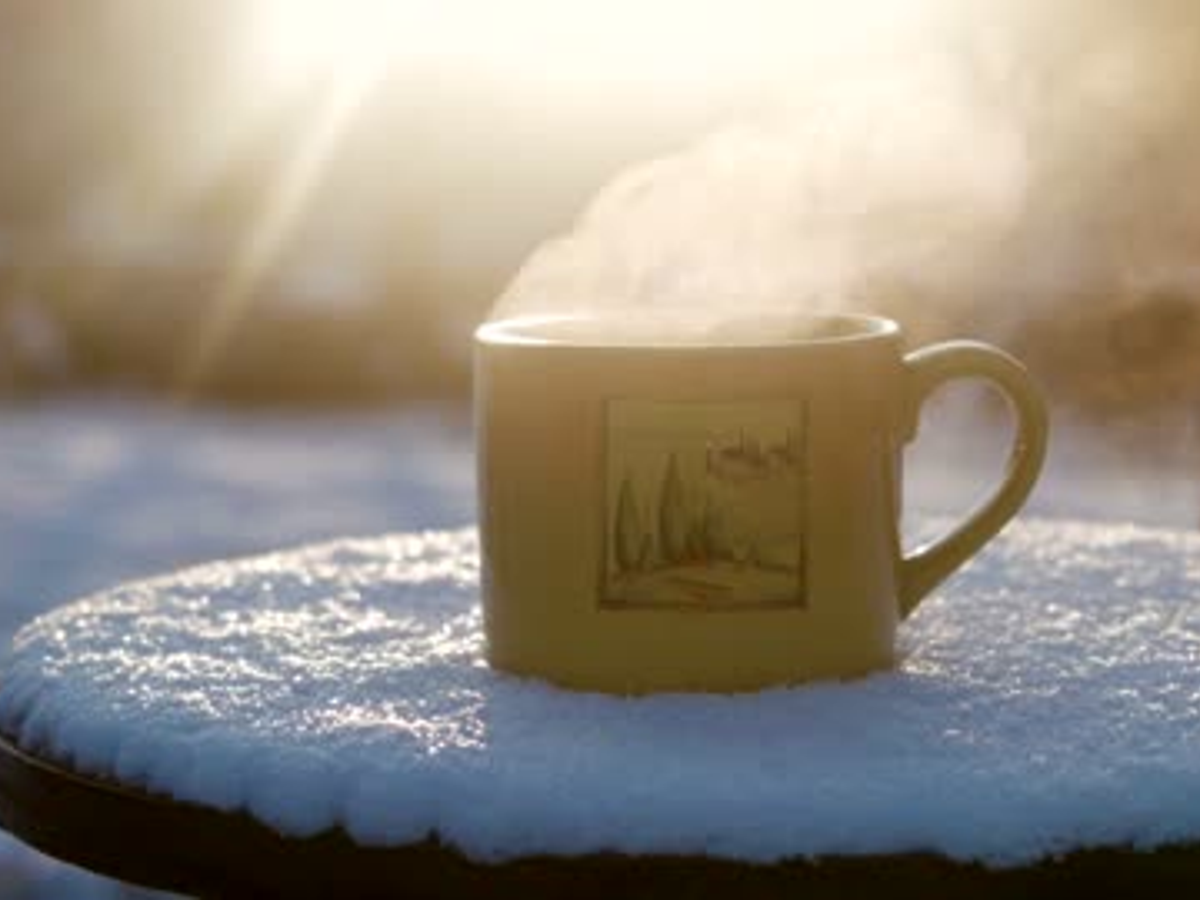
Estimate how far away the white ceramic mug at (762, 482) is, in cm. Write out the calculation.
Edges: (476, 460), (1046, 460)
Real size: about 13.3 cm
Apparent size = 1046 - 476 = 570 px
Focal length: about 3840 px
Distance from the camera = focal length * real size / apparent size = 3840 * 13.3 / 570 = 89.6 cm
